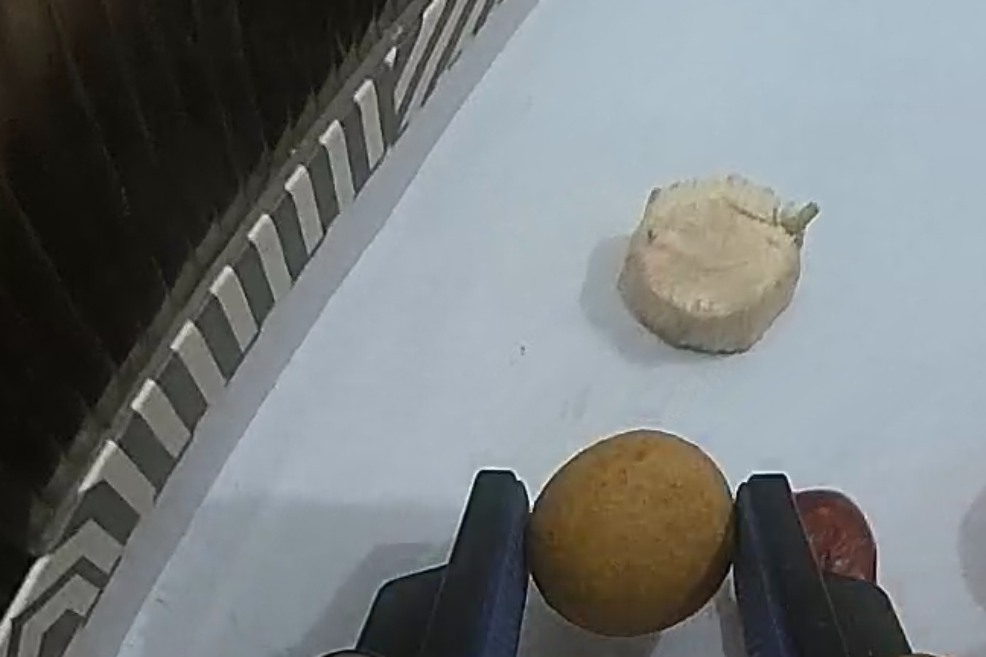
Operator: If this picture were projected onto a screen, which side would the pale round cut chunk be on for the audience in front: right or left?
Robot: Right.
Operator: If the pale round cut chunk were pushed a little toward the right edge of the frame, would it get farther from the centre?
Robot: Yes.
